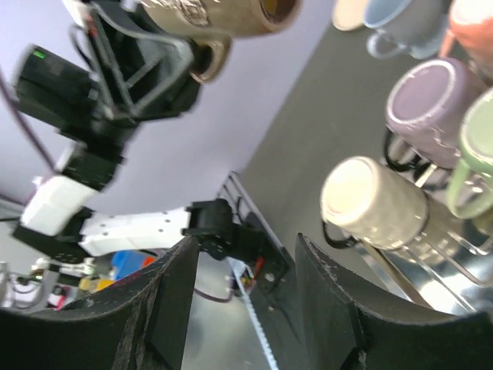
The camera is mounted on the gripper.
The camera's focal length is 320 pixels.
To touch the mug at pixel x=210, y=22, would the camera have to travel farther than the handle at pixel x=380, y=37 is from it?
no
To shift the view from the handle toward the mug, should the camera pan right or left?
left
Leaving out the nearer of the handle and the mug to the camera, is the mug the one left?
no
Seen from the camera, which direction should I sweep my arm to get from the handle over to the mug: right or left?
left
